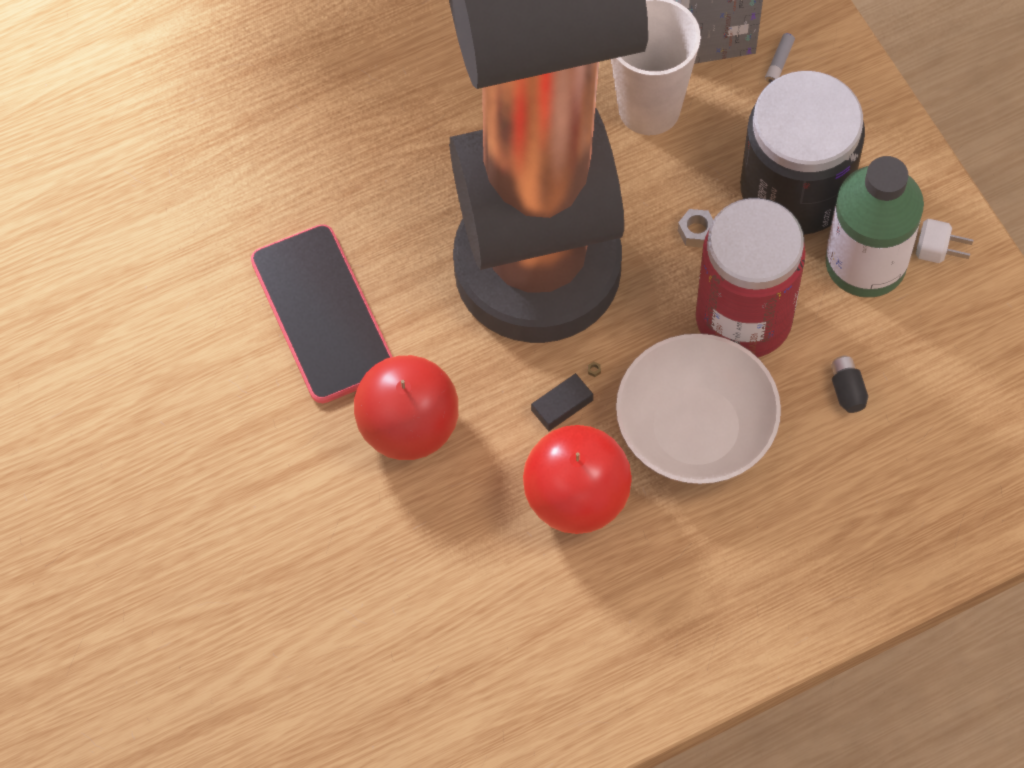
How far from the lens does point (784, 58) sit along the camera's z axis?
193.6 cm

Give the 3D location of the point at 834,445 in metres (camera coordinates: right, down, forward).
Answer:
(0.241, 0.046, 1.803)

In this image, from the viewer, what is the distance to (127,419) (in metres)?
1.82

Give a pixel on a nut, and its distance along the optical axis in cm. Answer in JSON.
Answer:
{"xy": [692, 219], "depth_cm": 187.8}

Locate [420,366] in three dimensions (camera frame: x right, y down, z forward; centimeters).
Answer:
(-6.7, -1.3, 176.4)

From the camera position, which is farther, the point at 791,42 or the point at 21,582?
the point at 791,42

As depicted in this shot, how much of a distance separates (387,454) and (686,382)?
0.23 meters

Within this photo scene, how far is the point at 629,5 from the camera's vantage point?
143.9 cm

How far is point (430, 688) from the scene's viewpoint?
173.0cm

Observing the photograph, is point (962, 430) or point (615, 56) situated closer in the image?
point (615, 56)

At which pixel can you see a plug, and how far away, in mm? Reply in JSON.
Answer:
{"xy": [849, 385], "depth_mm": 1799}

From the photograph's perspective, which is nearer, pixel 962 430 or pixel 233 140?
pixel 962 430

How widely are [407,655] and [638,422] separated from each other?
24.5cm

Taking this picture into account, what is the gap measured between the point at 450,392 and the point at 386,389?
48 millimetres

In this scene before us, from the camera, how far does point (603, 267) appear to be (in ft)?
6.00

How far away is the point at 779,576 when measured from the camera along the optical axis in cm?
176.1

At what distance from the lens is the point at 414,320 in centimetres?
185.4

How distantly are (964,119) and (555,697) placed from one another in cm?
139.2

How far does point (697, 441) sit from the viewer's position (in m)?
1.80
